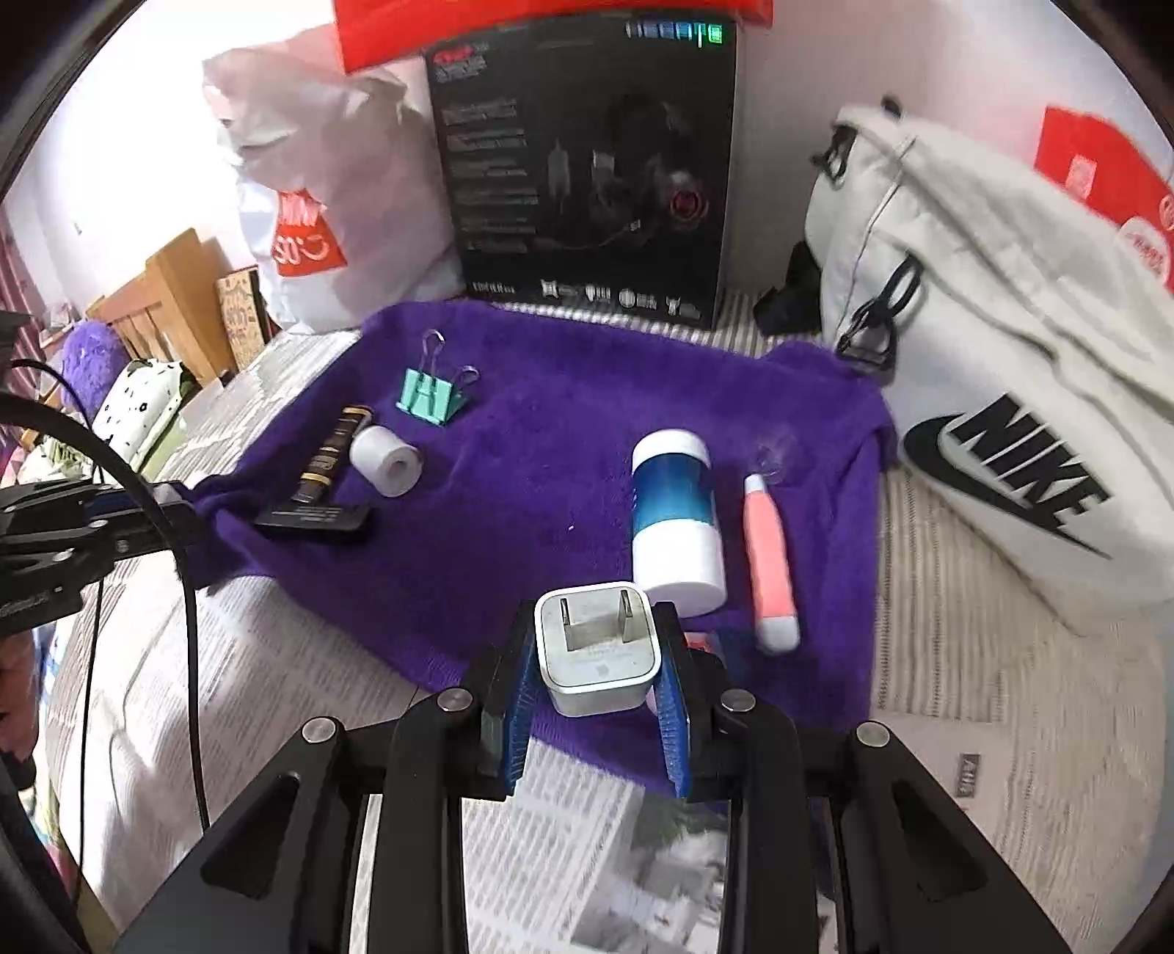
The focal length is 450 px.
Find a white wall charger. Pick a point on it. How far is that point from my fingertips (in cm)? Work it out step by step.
Where the fingertips would meet: pixel (600, 623), depth: about 12.9 cm
White wall charger: pixel (596, 634), depth: about 9.8 cm
Forward = object depth - fingertip depth = 9.8 - 12.9 = -3.1 cm
Right of the fingertips: about -0.1 cm
Down from the fingertips: about -0.6 cm
Total distance = sqrt(forward^2 + right^2 + down^2) = sqrt((-3.1)^2 + (-0.1)^2 + (-0.6)^2) = 3.2 cm
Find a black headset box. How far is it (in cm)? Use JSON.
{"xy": [585, 133], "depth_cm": 21.6}
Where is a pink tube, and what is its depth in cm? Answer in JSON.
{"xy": [776, 624], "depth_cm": 16.5}
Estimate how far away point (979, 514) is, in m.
0.182
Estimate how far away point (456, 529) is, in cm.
21.3
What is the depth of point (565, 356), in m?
0.268
